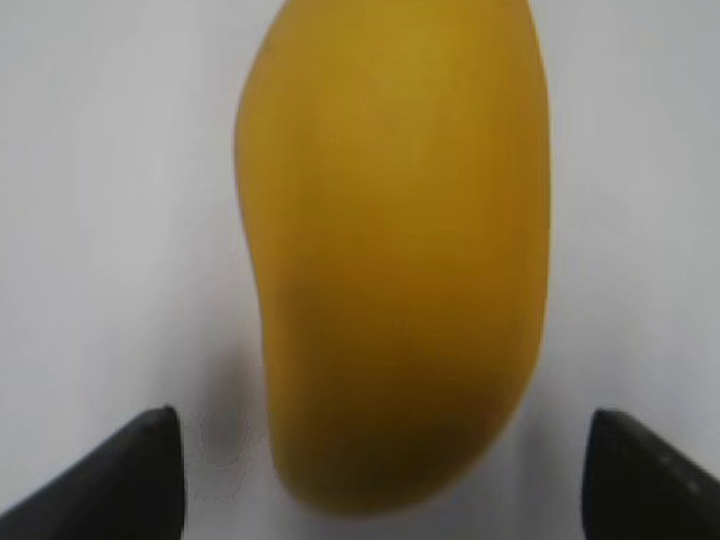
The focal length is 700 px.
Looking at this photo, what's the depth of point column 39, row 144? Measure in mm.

171 mm

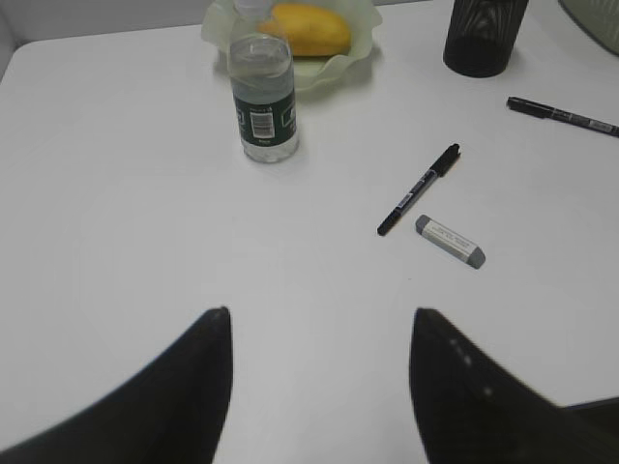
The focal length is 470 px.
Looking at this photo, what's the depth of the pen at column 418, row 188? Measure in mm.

456 mm

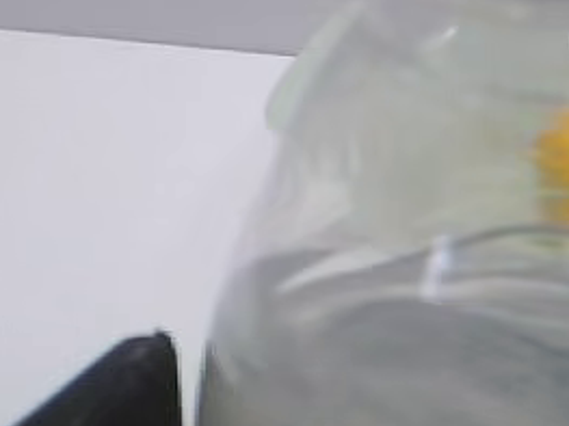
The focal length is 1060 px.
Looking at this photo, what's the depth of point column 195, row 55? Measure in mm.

388 mm

